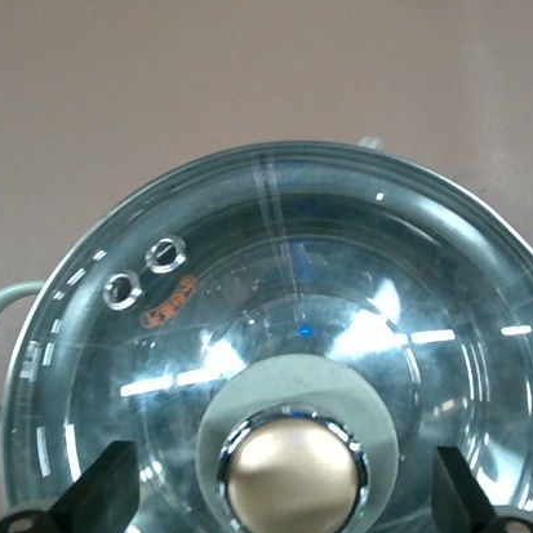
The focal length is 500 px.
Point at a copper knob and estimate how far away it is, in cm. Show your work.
Location: (294, 474)
Edges: (242, 440), (341, 525)
Span in the image = √((341 - 242)² + (525 - 440)²) = 130 px
True span ≈ 3.6 cm
Depth = focal length · true span / span in the image = 500 · 3.6 / 130 = 13.8 cm
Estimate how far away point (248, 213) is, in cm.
19.7
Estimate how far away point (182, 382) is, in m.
0.19
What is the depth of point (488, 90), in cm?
35.0
